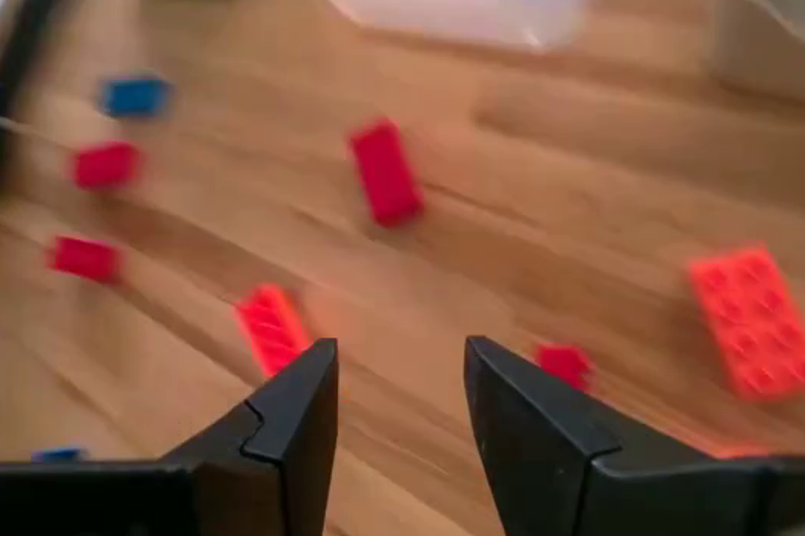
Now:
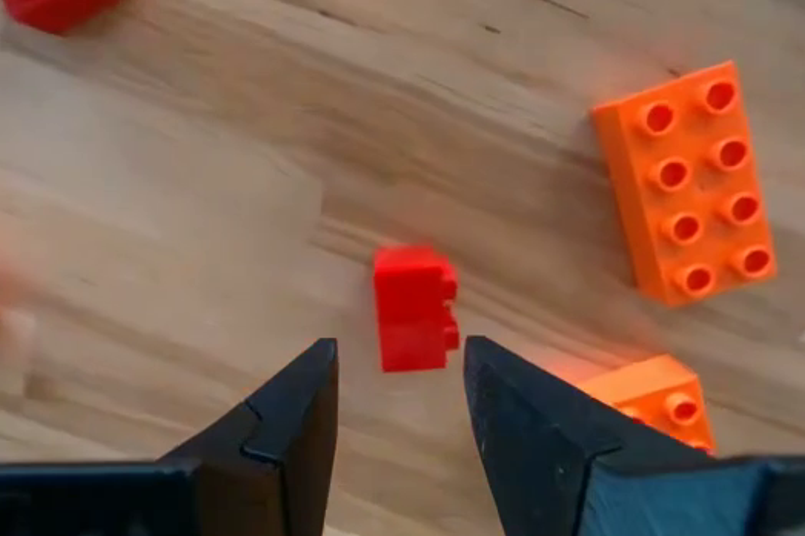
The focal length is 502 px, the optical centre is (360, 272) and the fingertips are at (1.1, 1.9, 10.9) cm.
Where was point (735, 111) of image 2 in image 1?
[768, 273]
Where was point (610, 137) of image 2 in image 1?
[694, 289]
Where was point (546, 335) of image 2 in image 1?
[661, 419]
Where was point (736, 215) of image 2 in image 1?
[784, 339]
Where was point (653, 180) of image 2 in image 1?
[721, 314]
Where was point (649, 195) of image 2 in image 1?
[720, 323]
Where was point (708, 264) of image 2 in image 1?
[770, 370]
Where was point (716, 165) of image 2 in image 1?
[763, 306]
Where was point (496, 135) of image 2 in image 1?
[623, 287]
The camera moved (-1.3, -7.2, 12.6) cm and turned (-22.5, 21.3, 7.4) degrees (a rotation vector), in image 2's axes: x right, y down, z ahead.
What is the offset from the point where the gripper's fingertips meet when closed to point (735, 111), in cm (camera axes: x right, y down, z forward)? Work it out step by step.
Match in image 1: (768, 273)
Lens distortion: small
With the camera's turn undone = (768, 273) rotated by (22.5, -21.3, -7.4) degrees = (527, 47)
Disparity in x = 527 − 735 = -208 px
Pixels from centre = 527 − 360 = 167 px
Depth = (focal length × move right − pixels from centre × move ahead) / disparity = (502 × (-1.3) − 167 × 12.6) / (-208) = (-652.6 − 2104.2) / (-208) = -2756.8 / (-208) = 13.3 cm
Right of the camera ≈ 10.1 cm
Down from the camera ≈ -4.3 cm
Offset = (right, down, depth) − fingertips = (10.1, -4.3, 13.3) − (1.1, 1.9, 10.9) = (9.0, -6.2, 2.4) cm
Between the fingers? no
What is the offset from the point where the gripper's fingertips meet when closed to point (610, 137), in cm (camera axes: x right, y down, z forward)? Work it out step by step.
Match in image 1: (694, 289)
Lens distortion: small
With the camera's turn undone = (694, 289) rotated by (22.5, -21.3, -7.4) degrees = (470, 66)
Disparity in x = 470 − 610 = -140 px
Pixels from centre = 470 − 360 = 110 px
Depth = (focal length × move right − pixels from centre × move ahead) / disparity = (502 × (-1.3) − 110 × 12.6) / (-140) = (-652.6 − 1386) / (-140) = -2038.6 / (-140) = 14.6 cm
Right of the camera = (x − centre x) × depth / focal length = (610 − 360) × 14.6 / 502 = 7.3 cm
Down from the camera = (y − centre y) × depth / focal length = (137 − 272) × 14.6 / 502 = -3.9 cm
Offset = (right, down, depth) − fingertips = (7.3, -3.9, 14.6) − (1.1, 1.9, 10.9) = (6.2, -5.8, 3.7) cm
Between the fingers? no
